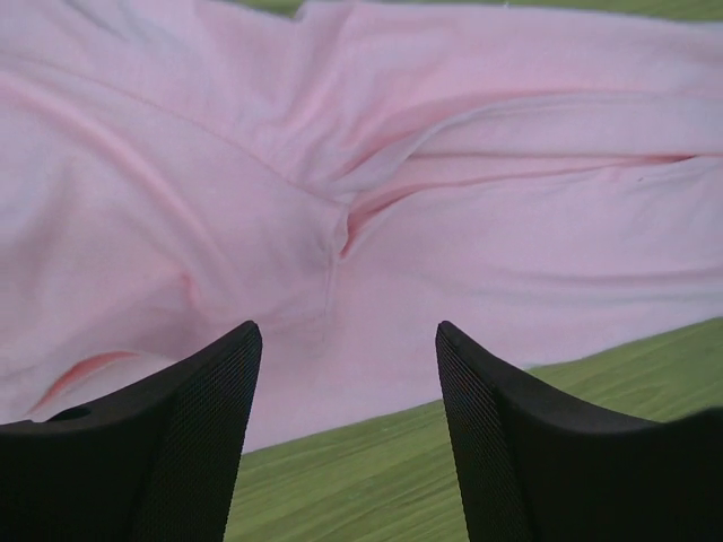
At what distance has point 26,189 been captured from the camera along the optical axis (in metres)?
0.194

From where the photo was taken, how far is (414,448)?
270mm

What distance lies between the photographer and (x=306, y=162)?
222 mm

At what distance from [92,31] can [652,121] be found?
307 millimetres

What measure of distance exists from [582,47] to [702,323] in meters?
0.211

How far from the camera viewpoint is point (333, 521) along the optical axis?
266 millimetres

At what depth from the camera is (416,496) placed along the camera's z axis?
0.911 ft

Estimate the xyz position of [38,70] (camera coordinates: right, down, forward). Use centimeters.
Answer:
(-13.9, -8.8, 18.8)

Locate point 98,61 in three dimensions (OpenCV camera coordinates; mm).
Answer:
(-117, -95, 192)

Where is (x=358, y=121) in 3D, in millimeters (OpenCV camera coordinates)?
(-3, -79, 225)

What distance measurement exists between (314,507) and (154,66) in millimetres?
249

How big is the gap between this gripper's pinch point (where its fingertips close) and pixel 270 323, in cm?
9.4

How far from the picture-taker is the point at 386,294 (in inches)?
9.70

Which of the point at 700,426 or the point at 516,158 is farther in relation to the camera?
the point at 516,158

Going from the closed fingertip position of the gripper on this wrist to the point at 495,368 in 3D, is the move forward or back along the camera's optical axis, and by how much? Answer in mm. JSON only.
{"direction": "back", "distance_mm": 50}

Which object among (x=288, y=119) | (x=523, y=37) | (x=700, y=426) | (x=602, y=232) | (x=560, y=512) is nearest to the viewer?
(x=700, y=426)

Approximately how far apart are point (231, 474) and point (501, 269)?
0.637ft

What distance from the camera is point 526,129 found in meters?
0.250

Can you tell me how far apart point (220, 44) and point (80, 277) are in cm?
12.7

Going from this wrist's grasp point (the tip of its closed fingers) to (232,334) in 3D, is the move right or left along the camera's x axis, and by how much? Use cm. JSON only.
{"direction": "left", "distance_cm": 3.2}

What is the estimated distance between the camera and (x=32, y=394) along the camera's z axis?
20.9cm

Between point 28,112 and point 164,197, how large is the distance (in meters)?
0.063

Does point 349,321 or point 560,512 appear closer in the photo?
point 560,512

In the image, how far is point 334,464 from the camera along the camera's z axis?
0.849 feet

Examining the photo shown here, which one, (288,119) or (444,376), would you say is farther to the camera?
(288,119)

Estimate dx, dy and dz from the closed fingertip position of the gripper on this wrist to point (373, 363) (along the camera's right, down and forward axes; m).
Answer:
(0.011, 0.031, 0.103)

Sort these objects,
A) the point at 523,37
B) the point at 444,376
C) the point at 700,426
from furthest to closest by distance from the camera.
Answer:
the point at 523,37
the point at 444,376
the point at 700,426
